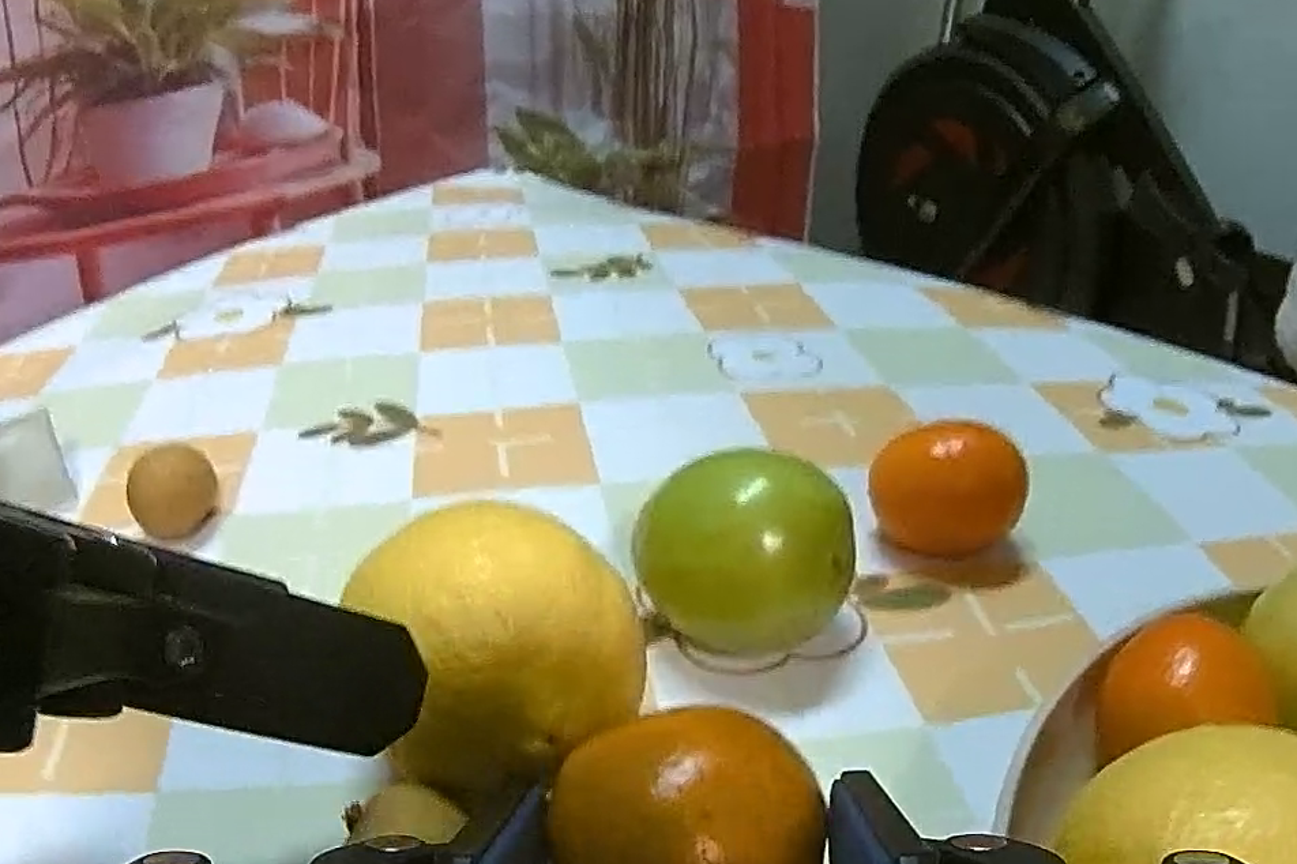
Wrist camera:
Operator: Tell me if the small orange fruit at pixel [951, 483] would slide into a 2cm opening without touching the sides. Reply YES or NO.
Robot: NO
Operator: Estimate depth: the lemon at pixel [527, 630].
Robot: 16.5cm
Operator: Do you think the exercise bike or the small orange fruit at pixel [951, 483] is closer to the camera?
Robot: The small orange fruit
